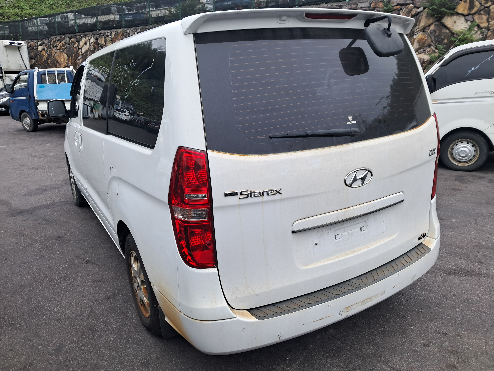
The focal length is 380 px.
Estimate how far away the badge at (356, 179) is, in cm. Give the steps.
Opposite edges: (344, 181), (372, 174)
True size ≈ 14.0 cm
Size in the image = √((372 - 344)² + (181 - 174)²) = 29 px
Distance = focal length · true size / size in the image = 380 · 14.0 / 29 = 183.4 cm
